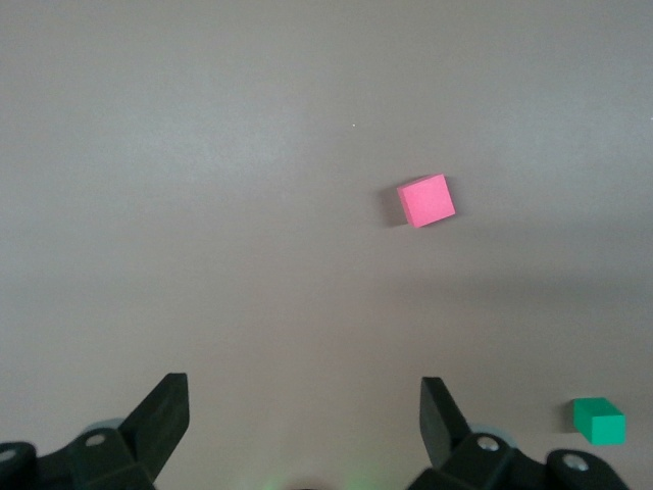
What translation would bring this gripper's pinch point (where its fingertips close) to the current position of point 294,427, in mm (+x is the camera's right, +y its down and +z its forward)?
(-51, 246, 519)

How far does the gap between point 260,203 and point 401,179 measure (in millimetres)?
221

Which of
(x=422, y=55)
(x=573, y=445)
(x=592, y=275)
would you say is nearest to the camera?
(x=422, y=55)

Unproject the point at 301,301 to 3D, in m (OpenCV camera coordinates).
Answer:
(-0.046, 0.085, 0.644)

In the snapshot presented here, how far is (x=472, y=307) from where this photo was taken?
2.076 ft

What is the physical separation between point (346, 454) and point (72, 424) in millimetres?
492

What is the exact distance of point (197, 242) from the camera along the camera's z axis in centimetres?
63.5

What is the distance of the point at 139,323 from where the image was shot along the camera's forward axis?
663 mm

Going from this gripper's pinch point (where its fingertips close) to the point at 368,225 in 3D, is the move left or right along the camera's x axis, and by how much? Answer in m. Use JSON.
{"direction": "right", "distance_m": 0.071}

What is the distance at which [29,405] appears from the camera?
0.700 metres

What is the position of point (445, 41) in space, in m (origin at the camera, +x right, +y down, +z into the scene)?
(0.167, -0.300, 0.566)

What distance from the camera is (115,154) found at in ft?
2.023

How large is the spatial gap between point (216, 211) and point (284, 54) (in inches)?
10.13

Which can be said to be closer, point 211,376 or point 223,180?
point 223,180

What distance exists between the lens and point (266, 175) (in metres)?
0.612

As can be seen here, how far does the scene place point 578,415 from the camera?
2.112ft

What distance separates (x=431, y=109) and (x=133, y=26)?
46.0 centimetres

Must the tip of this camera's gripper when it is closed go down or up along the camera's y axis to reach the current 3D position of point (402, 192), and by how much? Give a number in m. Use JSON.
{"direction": "up", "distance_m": 0.142}

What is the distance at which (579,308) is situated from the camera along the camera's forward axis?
62.5cm

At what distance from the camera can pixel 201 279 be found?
0.645 metres

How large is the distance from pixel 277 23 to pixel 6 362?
0.729m

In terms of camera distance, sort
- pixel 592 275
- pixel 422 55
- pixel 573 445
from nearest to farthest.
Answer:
pixel 422 55 < pixel 592 275 < pixel 573 445

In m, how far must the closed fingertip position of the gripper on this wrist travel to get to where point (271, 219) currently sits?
0.478

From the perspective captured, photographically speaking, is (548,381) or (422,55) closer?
(422,55)

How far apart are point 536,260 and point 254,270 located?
0.445 m

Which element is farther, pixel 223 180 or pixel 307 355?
pixel 307 355

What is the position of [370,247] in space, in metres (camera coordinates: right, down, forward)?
(0.065, -0.003, 0.623)
